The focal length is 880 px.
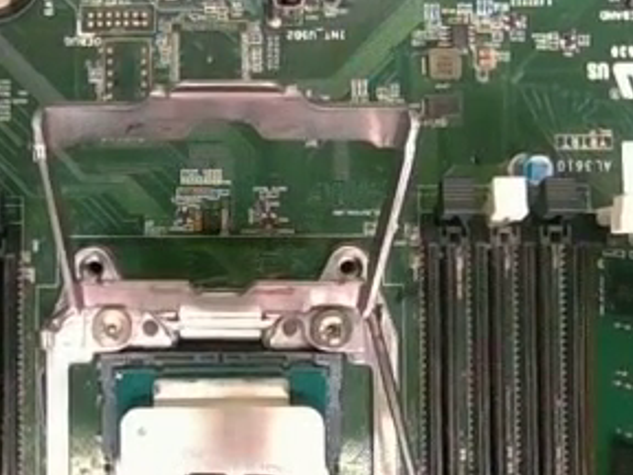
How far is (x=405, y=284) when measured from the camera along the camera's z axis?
195mm

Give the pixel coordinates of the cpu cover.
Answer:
(225, 115)

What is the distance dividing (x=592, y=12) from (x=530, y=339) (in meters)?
0.073

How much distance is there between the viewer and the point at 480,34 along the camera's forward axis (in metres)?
0.197

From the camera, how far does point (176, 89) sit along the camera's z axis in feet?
0.622

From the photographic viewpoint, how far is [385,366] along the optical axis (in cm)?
19.3

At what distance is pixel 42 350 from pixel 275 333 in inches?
1.99

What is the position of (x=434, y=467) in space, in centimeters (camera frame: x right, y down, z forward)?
(2.4, 4.9, 19.5)

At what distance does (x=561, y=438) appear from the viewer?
197mm

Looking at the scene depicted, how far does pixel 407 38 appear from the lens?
0.195 m

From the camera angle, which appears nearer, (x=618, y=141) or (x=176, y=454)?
(x=176, y=454)

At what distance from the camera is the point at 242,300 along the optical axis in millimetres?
187

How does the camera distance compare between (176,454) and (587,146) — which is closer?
(176,454)

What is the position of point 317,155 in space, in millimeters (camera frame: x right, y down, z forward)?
(0, -18, 193)

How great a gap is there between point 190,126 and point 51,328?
0.053 m

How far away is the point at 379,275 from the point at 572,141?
0.171 ft

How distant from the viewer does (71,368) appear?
185 millimetres
